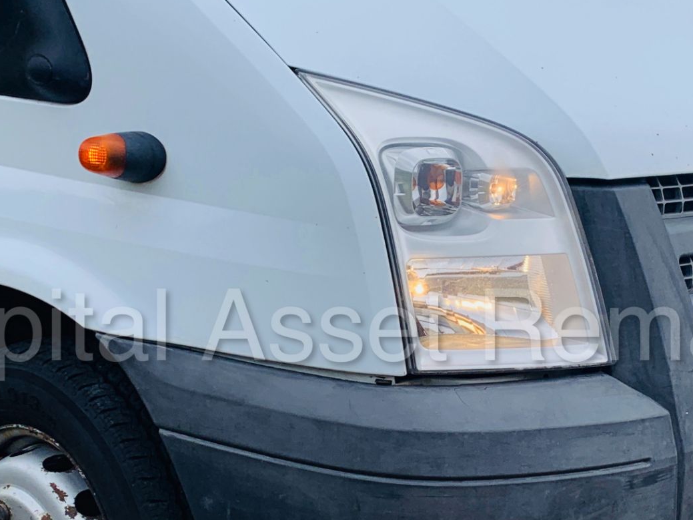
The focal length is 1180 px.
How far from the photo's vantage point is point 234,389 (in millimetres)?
1896

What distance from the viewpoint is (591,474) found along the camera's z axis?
5.90 feet

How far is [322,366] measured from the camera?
185 cm

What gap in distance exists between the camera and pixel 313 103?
189 centimetres

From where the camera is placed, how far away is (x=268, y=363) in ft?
6.22

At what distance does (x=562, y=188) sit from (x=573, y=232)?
75mm

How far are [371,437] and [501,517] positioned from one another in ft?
0.77

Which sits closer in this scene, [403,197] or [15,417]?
[403,197]

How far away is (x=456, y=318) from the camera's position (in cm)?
186

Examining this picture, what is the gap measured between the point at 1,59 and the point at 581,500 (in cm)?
132

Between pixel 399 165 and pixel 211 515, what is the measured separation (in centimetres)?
65

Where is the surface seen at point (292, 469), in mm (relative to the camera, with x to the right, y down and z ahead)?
(-84, 326, 1829)

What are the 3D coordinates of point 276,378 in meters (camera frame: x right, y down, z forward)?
(-0.11, 0.19, 1.88)

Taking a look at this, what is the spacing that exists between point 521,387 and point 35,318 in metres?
0.97

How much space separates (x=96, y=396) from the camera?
2.11 metres

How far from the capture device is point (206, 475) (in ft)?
6.32

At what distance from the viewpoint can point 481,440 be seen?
5.78ft

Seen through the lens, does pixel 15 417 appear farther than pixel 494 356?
Yes

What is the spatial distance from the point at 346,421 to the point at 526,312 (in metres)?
0.35

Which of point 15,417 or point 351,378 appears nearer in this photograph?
point 351,378

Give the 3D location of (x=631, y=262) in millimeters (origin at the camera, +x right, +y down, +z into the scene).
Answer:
(468, 4, 1907)
